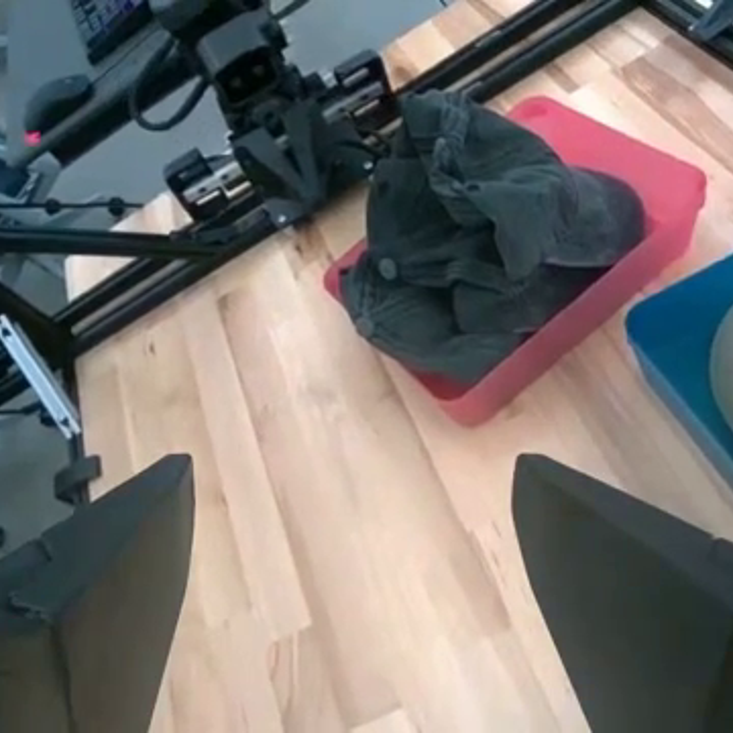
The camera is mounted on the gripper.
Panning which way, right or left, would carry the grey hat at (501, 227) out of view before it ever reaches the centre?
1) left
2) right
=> 1
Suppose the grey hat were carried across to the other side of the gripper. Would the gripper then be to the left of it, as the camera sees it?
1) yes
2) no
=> 2
